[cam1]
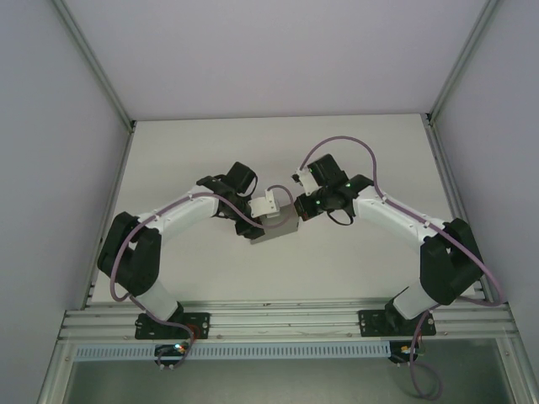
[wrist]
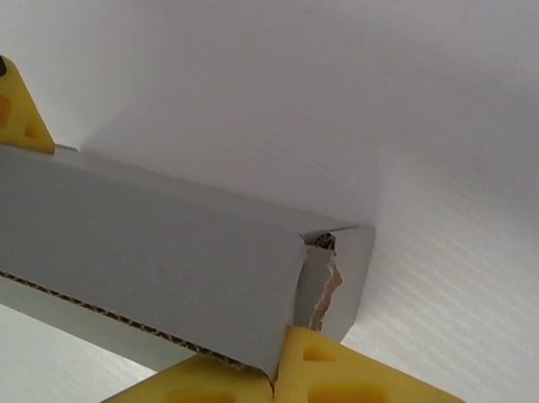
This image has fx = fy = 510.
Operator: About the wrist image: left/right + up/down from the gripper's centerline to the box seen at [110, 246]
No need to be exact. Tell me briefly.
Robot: Shift it 3 cm to the left and 2 cm up.
